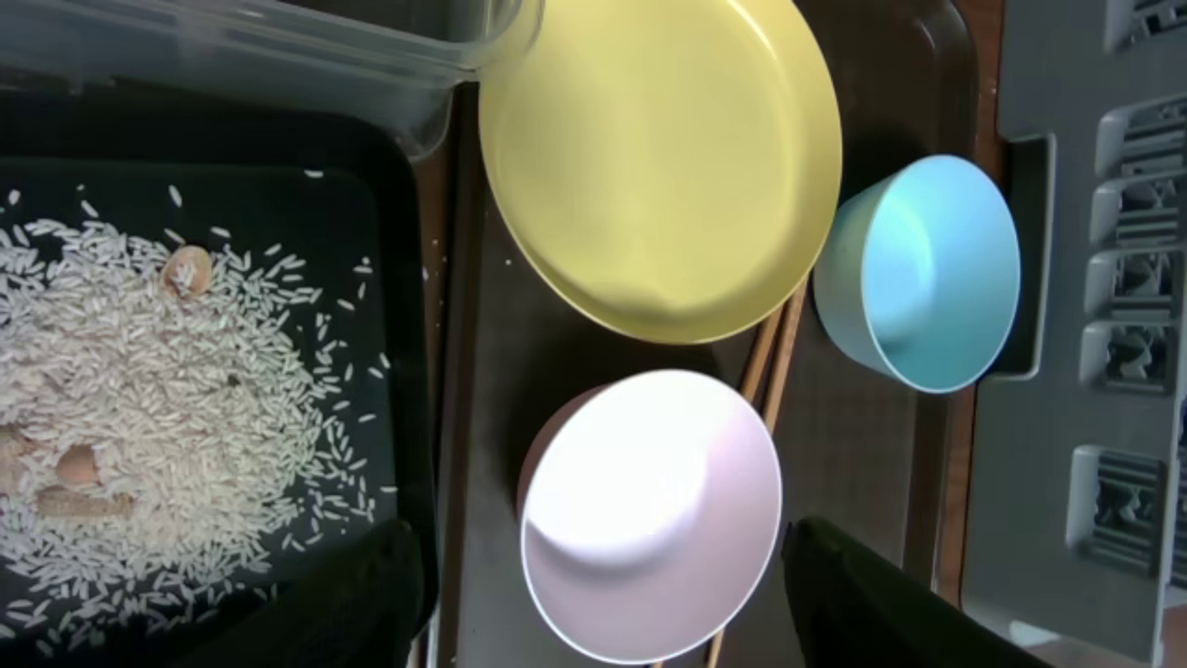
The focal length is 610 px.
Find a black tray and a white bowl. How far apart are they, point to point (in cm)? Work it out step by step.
Black tray: pixel (125, 147), depth ≈ 19.5 cm
White bowl: pixel (650, 483), depth ≈ 28.6 cm
Offset across the image ≈ 22.3 cm
Depth offset = 28.6 - 19.5 = 9.1 cm
Total distance = √(offset across the image² + depth offset²) = √(22.3² + 9.1²) = 24.1 cm
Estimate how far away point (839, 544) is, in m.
0.077
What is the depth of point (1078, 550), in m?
0.322
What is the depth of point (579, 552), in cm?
27.4
